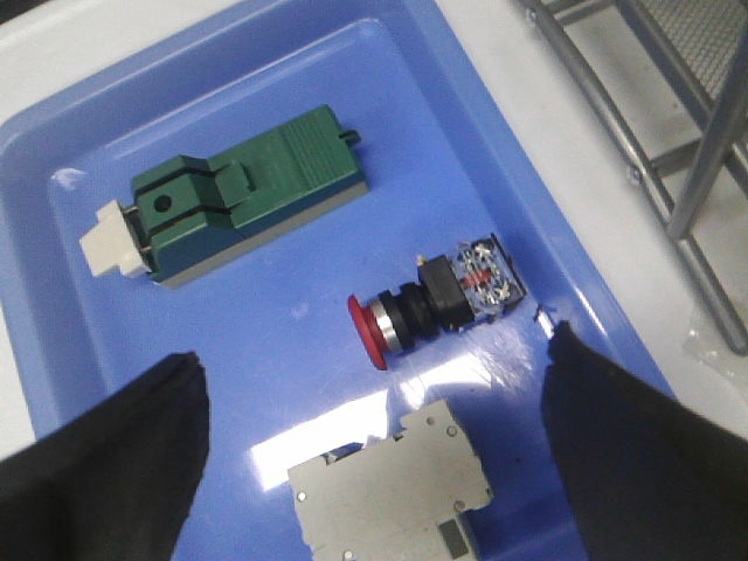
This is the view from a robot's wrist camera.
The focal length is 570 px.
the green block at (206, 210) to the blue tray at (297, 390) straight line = 9.8 cm
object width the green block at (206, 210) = 5.0 cm
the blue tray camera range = 28.5 cm
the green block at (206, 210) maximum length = 11.7 cm
